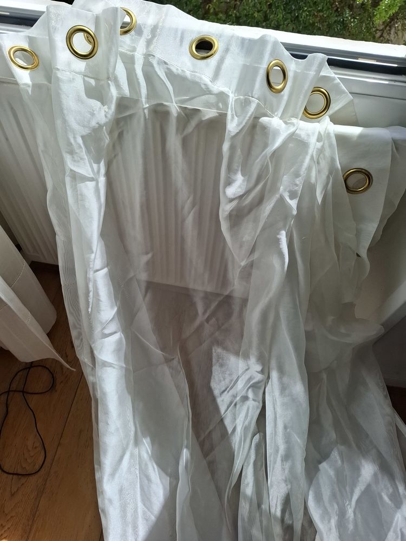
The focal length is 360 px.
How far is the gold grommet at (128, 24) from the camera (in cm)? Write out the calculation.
Opposite edges: (125, 7), (123, 35)
True size: about 6.0 cm
Apparent size = sqrt((125 - 123)^2 + (35 - 7)^2) = 28 px
Distance from the camera = focal length * true size / apparent size = 360 * 6.0 / 28 = 77.1 cm
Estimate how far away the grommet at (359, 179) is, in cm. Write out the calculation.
Opposite edges: (343, 180), (373, 180)
True size: about 6.4 cm
Apparent size = 373 - 343 = 30 px
Distance from the camera = focal length * true size / apparent size = 360 * 6.4 / 30 = 76.8 cm
